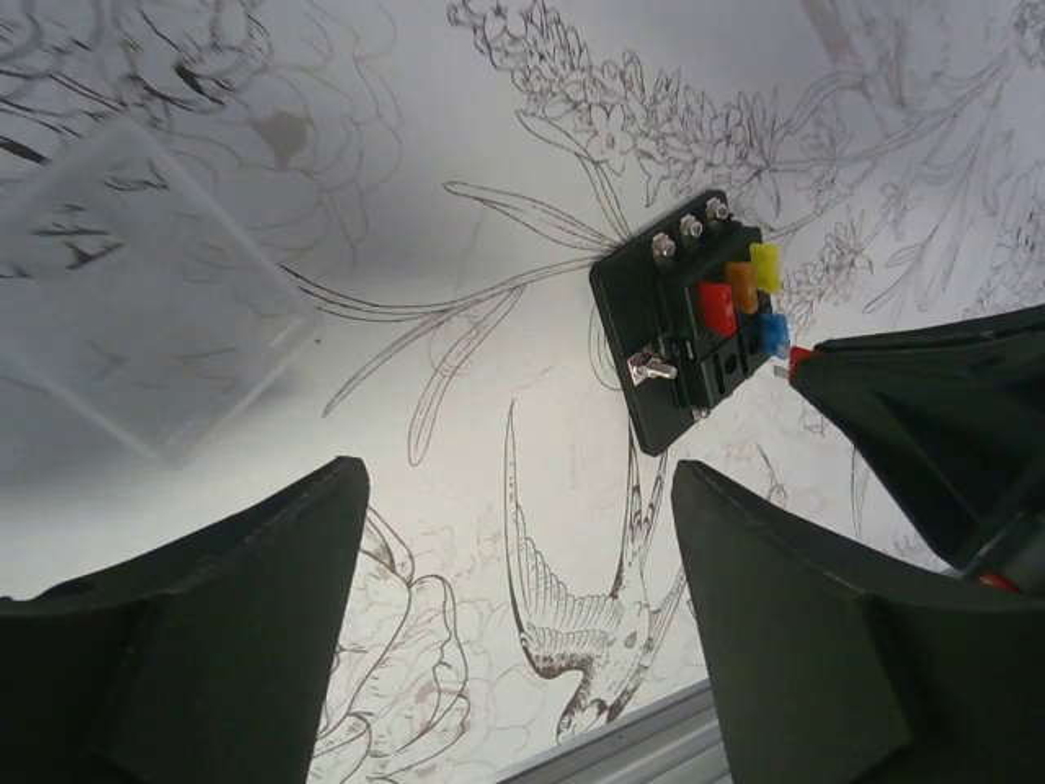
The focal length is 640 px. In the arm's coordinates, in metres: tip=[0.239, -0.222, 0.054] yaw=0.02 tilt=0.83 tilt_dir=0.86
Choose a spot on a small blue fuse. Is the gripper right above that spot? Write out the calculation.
Small blue fuse: pixel (774, 322)
Spot straight below the gripper: (397, 413)
Error right in the picture ≈ 0.148 m
Error up in the picture ≈ 0.015 m
Picture right, in the arm's axes = (cos(yaw), sin(yaw)) = (cos(0.02), sin(0.02)) = (1.000, 0.020)
Picture up, in the arm's axes = (-sin(yaw), cos(yaw)) = (-0.020, 1.000)
Move = error right × picture right + error up × picture up = 0.148 × (1.000, 0.020) + 0.015 × (-0.020, 1.000) = (0.148, 0.018) m
Goal = tip + move = (0.239, -0.222) + (0.148, 0.018) = (0.387, -0.204) m
Length of the move = √(0.148² + 0.018²) = 0.149 m
Lined up (within 0.02 m)? 0.149 ≥ 0.02, so no
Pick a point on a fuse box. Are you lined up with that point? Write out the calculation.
Fuse box: pixel (691, 325)
Spot straight below the gripper: (397, 413)
Error right in the picture ≈ 0.105 m
Error up in the picture ≈ 0.018 m
Picture right, in the arm's axes = (cos(yaw), sin(yaw)) = (cos(0.02), sin(0.02)) = (1.000, 0.020)
Picture up, in the arm's axes = (-sin(yaw), cos(yaw)) = (-0.020, 1.000)
Move = error right × picture right + error up × picture up = 0.105 × (1.000, 0.020) + 0.018 × (-0.020, 1.000) = (0.105, 0.020) m
Goal = tip + move = (0.239, -0.222) + (0.105, 0.020) = (0.344, -0.202) m
Length of the move = √(0.105² + 0.020²) = 0.107 m
Lined up (within 0.02 m)? 0.107 ≥ 0.02, so no
